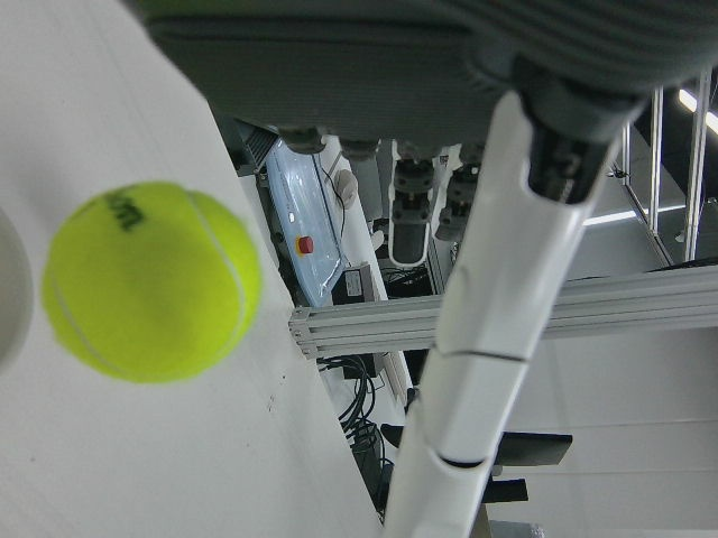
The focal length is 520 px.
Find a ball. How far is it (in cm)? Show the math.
Location: (171, 308)
Edge pixels: (48, 256), (256, 308)
Size in the image = sqrt((256 - 48)^2 + (308 - 256)^2) = 214 px
Actual size: about 9.1 cm
Distance = focal length * actual size / size in the image = 520 * 9.1 / 214 = 22.1 cm
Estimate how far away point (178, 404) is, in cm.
43.8
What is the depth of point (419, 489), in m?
0.174
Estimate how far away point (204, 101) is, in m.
0.532
